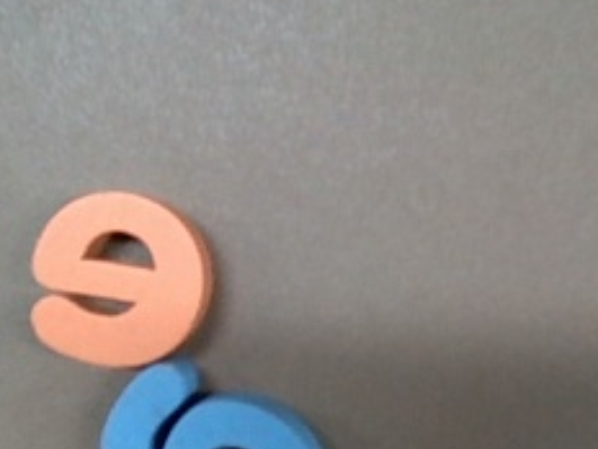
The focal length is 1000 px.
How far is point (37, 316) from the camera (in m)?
0.14
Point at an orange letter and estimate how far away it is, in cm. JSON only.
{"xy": [119, 277], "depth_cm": 14.3}
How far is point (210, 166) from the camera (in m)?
0.15
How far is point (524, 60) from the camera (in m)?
0.15
